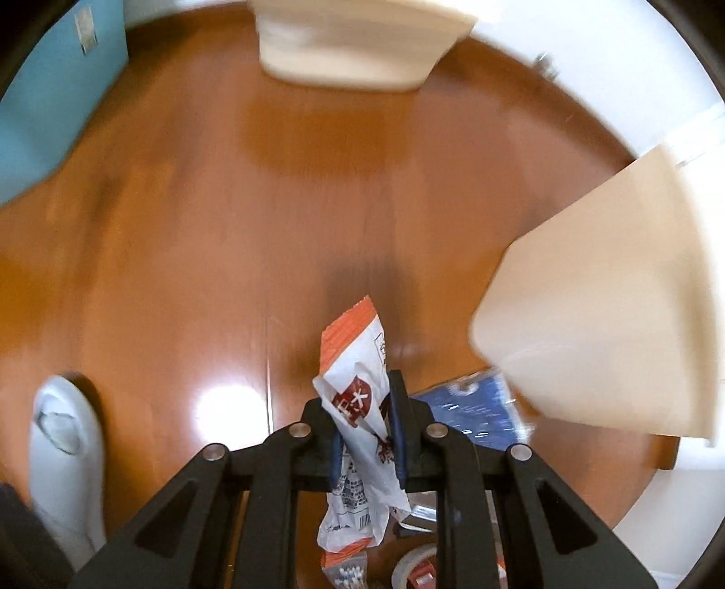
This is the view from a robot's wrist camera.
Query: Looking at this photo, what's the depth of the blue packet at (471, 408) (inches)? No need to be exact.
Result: The z-distance from the camera to the blue packet at (471, 408) is 9 in.
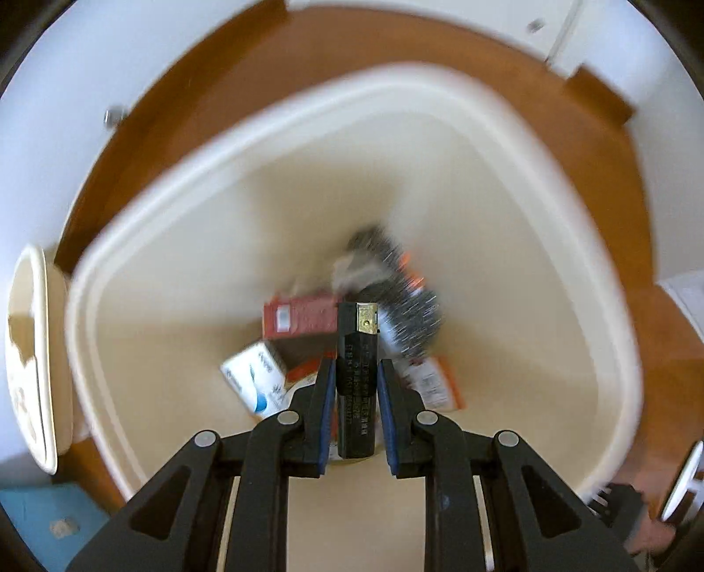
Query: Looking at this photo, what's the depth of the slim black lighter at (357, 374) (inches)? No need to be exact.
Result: The z-distance from the camera to the slim black lighter at (357, 374) is 5 in.
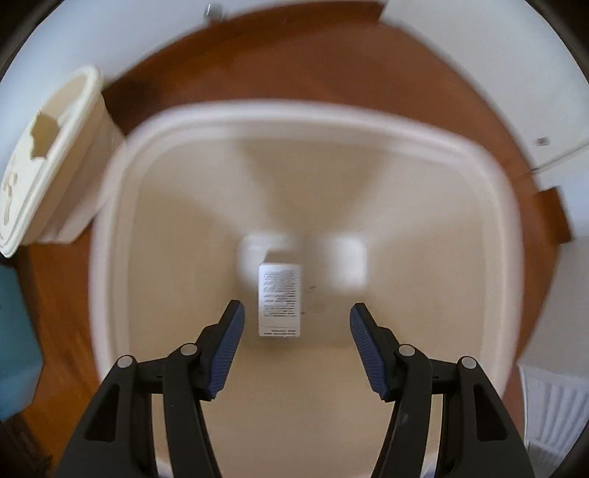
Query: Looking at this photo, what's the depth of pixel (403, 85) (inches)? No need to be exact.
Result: The z-distance from the camera to pixel (403, 85) is 17 in.
